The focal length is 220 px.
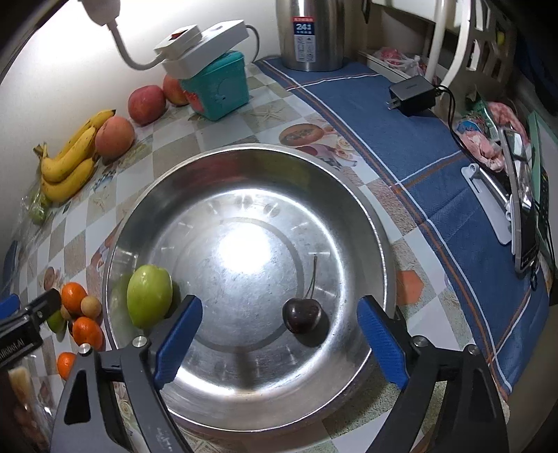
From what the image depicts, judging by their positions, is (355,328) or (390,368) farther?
(355,328)

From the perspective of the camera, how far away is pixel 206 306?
0.16 meters

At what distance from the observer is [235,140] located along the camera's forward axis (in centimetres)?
23.0

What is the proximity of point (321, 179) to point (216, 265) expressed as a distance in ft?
0.36

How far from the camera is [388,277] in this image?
4.83 inches

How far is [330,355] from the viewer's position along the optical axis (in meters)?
0.13

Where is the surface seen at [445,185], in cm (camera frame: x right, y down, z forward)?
(18.9, -6.1, 18.1)

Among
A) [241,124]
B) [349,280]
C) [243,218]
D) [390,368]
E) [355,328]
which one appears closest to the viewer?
[390,368]

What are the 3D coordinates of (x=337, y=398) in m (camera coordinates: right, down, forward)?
(0.035, 0.094, 0.097)

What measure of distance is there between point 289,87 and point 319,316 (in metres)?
0.32

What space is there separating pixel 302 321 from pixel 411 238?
0.393 feet

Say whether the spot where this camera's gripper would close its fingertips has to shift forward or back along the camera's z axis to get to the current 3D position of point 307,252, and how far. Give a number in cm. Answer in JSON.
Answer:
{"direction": "forward", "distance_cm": 3.9}

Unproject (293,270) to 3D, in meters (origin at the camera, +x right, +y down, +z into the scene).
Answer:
(0.012, 0.024, 0.165)

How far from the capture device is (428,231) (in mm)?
163

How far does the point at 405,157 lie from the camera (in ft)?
0.66

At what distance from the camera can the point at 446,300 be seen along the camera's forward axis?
0.449 ft

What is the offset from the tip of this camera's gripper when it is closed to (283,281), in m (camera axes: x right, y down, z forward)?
(0.003, -0.004, 0.033)

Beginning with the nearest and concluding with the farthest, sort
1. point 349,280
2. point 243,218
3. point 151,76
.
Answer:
point 349,280
point 243,218
point 151,76

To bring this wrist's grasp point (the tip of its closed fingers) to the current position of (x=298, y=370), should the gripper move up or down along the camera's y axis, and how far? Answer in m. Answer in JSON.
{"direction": "down", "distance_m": 0.057}

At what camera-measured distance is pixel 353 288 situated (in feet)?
0.48

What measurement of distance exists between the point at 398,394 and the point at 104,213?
37.2cm

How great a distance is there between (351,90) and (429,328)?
33.5 cm

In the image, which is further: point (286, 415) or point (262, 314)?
point (262, 314)

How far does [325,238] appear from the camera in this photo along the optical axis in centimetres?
17.0

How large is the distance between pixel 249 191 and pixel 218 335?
0.13 m

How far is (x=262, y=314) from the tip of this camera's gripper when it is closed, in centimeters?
3.4

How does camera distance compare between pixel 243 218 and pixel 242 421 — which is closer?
pixel 242 421
